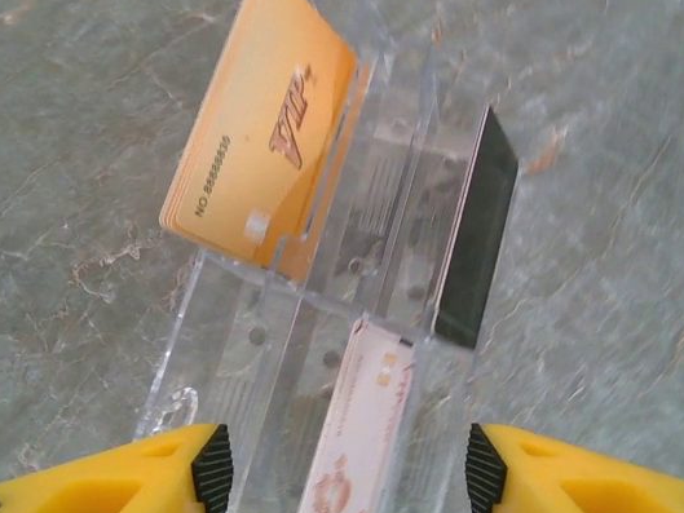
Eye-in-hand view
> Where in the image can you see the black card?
column 477, row 233
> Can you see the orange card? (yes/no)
Yes.
